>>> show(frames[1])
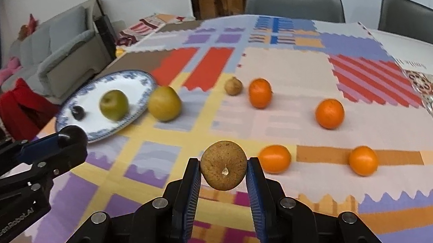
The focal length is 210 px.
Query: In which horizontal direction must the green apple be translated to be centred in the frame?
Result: Right
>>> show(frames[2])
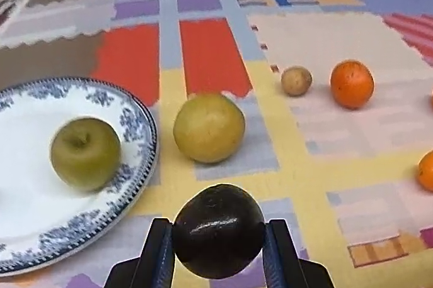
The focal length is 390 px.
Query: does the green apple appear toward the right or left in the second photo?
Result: Left
